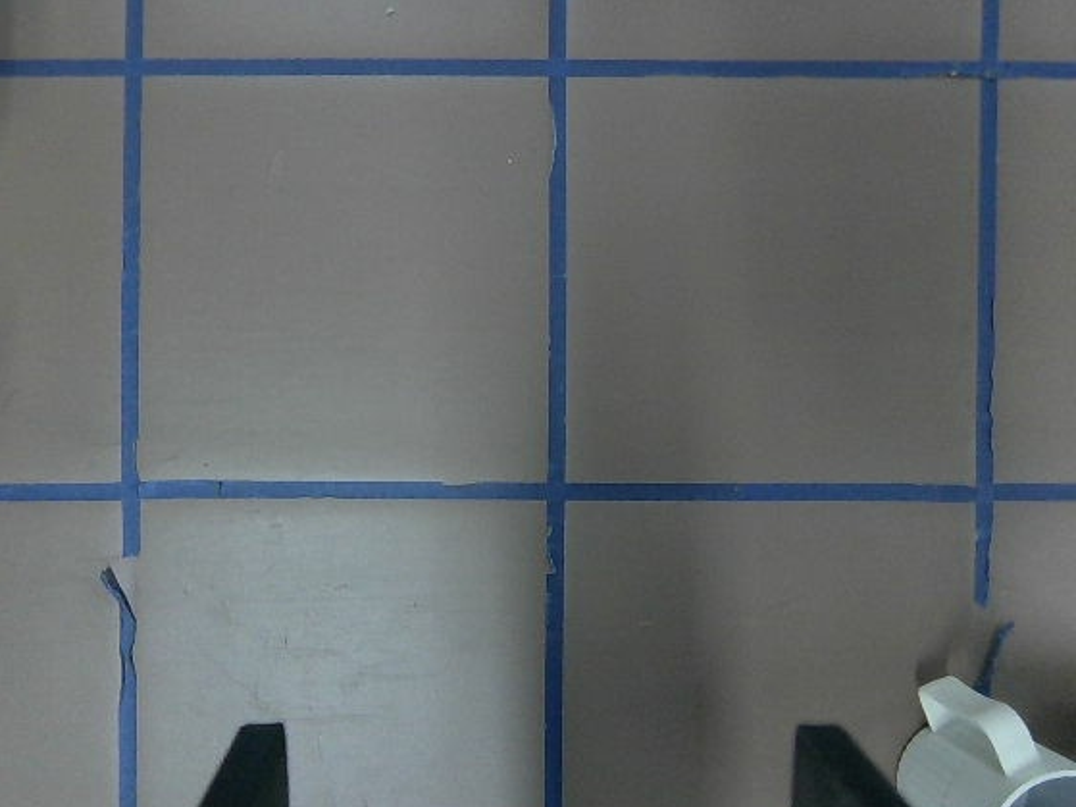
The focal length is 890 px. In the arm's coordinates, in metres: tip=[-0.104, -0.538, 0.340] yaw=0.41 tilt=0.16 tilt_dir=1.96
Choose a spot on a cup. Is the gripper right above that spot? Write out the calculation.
Cup: at (974, 775)
Going straight down, the gripper lands at: (492, 561)
Gap right in the image ≈ 0.230 m
Gap up in the image ≈ -0.102 m
Image right, in the arm's axes = (cos(yaw), sin(yaw)) = (cos(0.41), sin(0.41)) = (0.917, 0.399)
Image up, in the arm's axes = (-sin(yaw), cos(yaw)) = (-0.399, 0.917)
Move = gap right × image right + gap up × image up = 0.230 × (0.917, 0.399) + (-0.102) × (-0.399, 0.917) = (0.252, -0.002) m
New position = tip + move = (-0.104, -0.538) + (0.252, -0.002) = (0.148, -0.540) m
Distance to move = √(0.252² + (-0.002)²) = 0.252 m
Lined up (within 0.02 m)? 0.252 ≥ 0.02, so no
